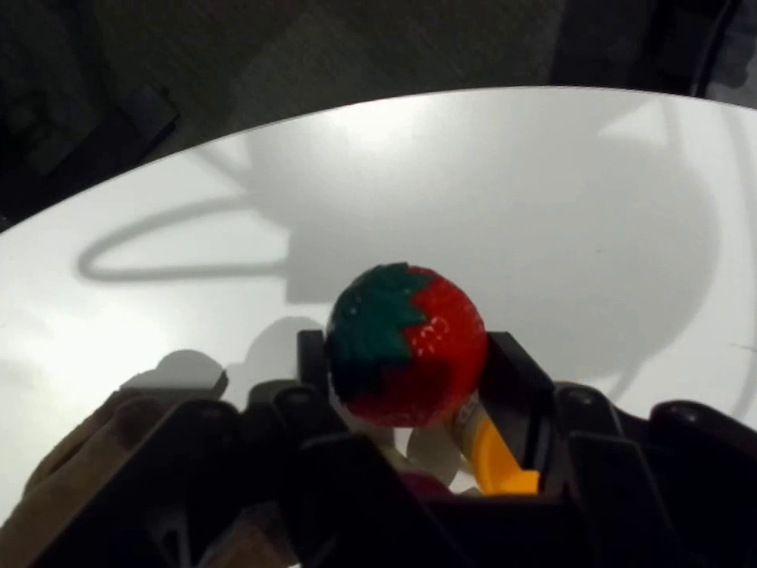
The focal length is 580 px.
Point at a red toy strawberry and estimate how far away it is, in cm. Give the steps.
Location: (408, 347)
Endpoints: (406, 263), (406, 427)
Size in the image = 427 - 263 = 164 px
Real size ≈ 4.4 cm
Distance from the camera = focal length · real size / size in the image = 580 · 4.4 / 164 = 15.6 cm
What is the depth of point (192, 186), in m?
0.25
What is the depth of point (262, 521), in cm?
23.5
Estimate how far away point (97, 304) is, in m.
0.25
